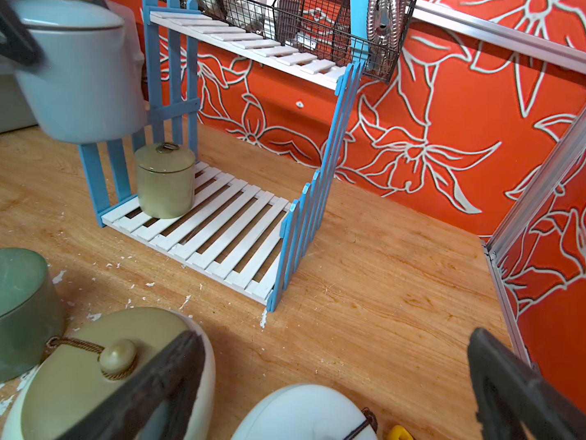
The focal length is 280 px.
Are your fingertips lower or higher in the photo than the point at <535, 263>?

lower

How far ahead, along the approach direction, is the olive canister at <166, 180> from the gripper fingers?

296 millimetres

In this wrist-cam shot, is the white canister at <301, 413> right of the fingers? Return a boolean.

false

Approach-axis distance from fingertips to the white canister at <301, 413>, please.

45 millimetres

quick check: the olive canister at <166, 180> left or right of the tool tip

left

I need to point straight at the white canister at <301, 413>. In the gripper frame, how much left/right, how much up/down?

left 24 millimetres, down 131 millimetres

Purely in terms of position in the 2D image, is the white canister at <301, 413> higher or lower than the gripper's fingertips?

lower

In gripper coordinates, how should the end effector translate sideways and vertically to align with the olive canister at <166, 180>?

left 244 millimetres, down 81 millimetres

